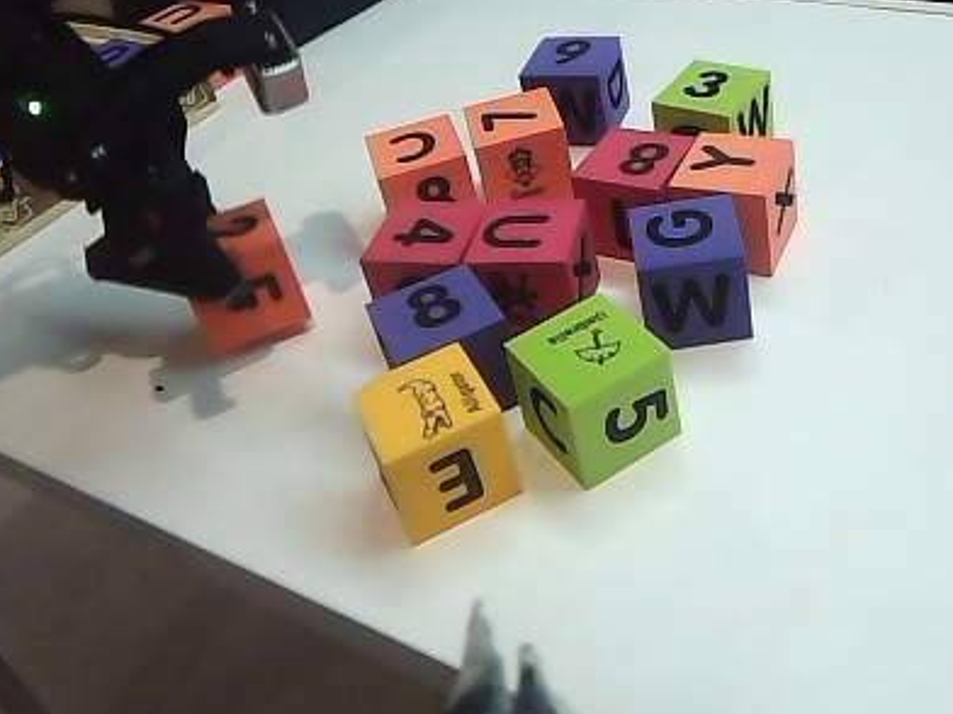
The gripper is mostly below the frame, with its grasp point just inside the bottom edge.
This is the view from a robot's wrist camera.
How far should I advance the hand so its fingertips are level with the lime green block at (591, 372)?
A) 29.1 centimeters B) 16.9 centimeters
A) 29.1 centimeters
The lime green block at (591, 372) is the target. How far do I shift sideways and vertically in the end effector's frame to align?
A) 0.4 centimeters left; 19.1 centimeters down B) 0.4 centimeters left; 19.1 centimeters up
A) 0.4 centimeters left; 19.1 centimeters down
